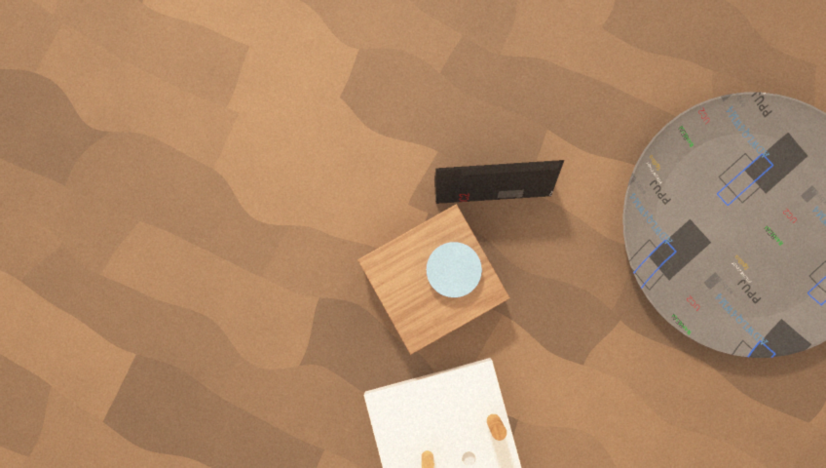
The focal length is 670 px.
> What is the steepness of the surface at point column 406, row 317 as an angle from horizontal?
~0°
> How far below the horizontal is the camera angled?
~86°
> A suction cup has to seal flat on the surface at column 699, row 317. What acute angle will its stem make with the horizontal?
~68°
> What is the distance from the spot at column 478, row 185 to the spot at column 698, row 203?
~17.2 cm
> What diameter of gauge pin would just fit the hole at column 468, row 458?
~1.0 cm
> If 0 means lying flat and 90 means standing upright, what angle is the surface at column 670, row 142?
~24°
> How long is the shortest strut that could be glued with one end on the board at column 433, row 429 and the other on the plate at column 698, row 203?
~12.3 cm
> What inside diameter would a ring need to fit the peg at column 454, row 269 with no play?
~3.9 cm
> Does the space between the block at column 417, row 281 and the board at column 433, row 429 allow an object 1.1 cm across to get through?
yep
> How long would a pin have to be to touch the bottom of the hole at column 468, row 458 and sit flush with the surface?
~0.5 cm
